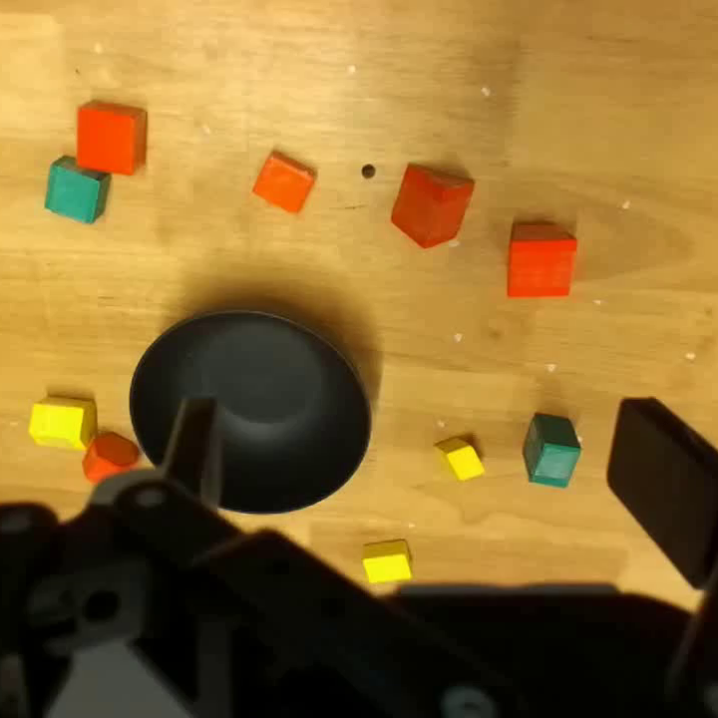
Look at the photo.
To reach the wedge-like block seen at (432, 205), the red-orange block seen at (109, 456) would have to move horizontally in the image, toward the right.
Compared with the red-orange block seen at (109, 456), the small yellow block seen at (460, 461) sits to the right in the photo.
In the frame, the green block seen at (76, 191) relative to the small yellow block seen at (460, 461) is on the left.
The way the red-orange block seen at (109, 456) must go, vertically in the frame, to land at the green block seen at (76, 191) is up.
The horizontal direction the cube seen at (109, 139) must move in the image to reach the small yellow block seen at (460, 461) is right.
